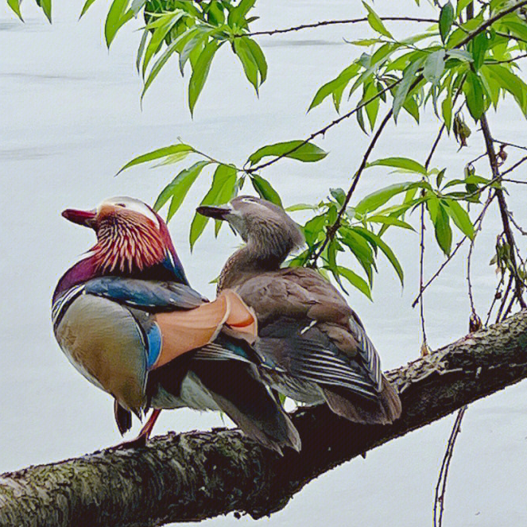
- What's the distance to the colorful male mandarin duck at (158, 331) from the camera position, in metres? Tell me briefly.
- Approximately 1.55 metres.
